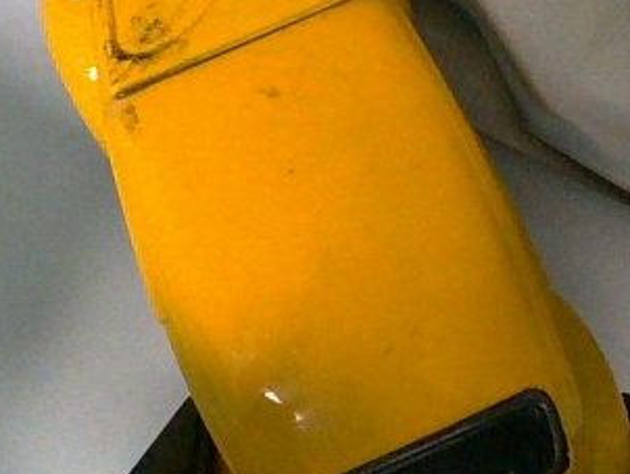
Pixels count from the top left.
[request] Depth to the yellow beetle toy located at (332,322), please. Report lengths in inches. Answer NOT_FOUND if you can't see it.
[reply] 2.9 inches.
